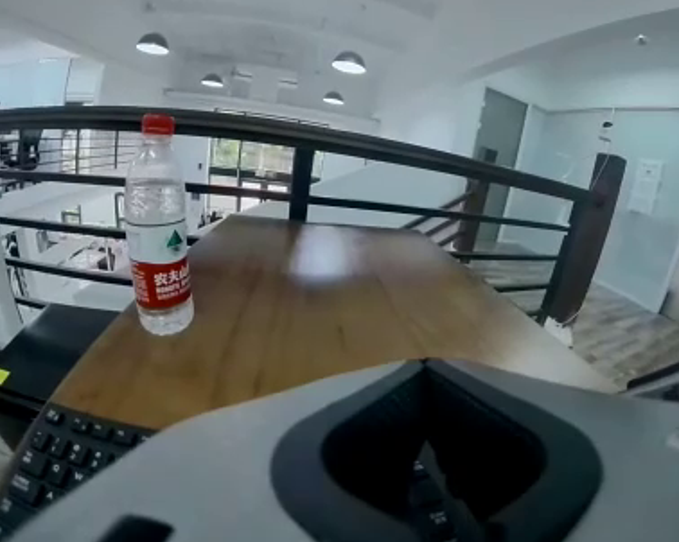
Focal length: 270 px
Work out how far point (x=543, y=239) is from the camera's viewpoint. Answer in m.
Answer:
3.361 m
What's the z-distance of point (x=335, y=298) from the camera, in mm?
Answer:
429 mm
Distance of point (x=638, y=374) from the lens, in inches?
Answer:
41.2 in
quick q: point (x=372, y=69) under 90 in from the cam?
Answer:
no
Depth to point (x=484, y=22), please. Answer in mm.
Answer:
1882 mm
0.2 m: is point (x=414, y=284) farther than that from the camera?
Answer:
yes
